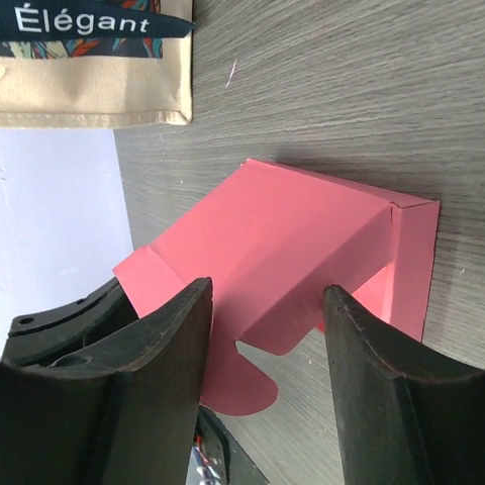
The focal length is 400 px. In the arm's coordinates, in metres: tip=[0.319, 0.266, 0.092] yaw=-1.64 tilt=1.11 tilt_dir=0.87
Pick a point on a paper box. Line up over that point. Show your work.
Paper box: pixel (280, 232)
Going straight down, the gripper lands at: (266, 289)
Offset right in the picture ≈ -0.021 m (measured parallel to the ground, though from here the point appears right of the landing spot)
Offset up in the picture ≈ 0.014 m
Picture right, in the arm's axes = (cos(yaw), sin(yaw)) = (cos(-1.64), sin(-1.64)) = (-0.069, -0.998)
Picture up, in the arm's axes = (-sin(yaw), cos(yaw)) = (0.998, -0.069)
Move = offset right × picture right + offset up × picture up = -0.021 × (-0.069, -0.998) + 0.014 × (0.998, -0.069) = (0.015, 0.020) m
Target = tip + move = (0.319, 0.266) + (0.015, 0.020) = (0.334, 0.286) m
Distance to move = √(0.015² + 0.020²) = 0.025 m
Lined up to begin with (within 0.02 m)? 0.025 ≥ 0.02, so no
